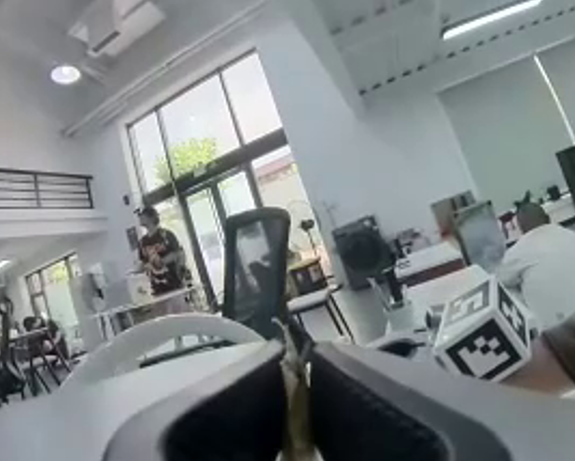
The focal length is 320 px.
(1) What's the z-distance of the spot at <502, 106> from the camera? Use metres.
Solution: approx. 4.08 m
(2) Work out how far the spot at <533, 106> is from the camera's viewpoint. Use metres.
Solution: approx. 3.95 m
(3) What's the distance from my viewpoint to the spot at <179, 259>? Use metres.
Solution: approx. 3.34 m
